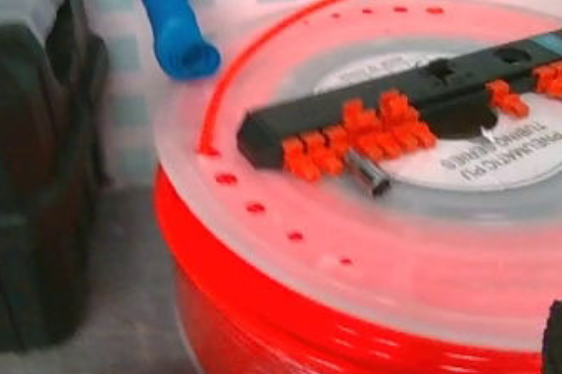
[request] In this image, how far are the gripper's fingertips from the red tubing spool at <416, 270>, in metres? Reply in plain English.
[reply] It's 0.169 meters.
